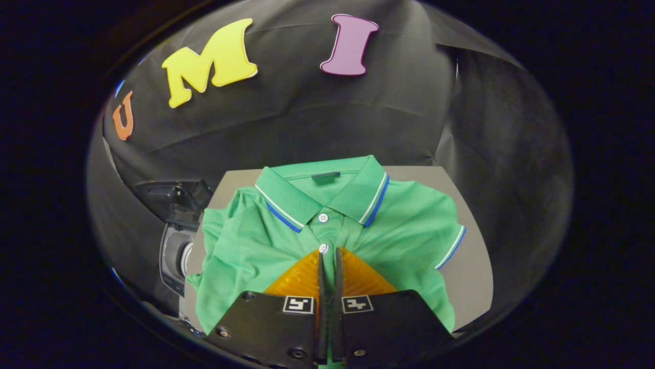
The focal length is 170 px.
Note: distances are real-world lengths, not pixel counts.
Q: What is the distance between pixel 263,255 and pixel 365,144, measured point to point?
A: roughly 55.5 centimetres
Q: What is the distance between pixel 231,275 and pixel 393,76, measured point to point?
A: roughly 61.4 centimetres
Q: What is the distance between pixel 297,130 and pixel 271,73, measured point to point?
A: roughly 24.9 centimetres
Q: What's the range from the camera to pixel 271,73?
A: roughly 33.3 centimetres
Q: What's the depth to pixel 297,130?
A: roughly 52.4 centimetres
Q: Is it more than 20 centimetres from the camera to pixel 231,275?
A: no
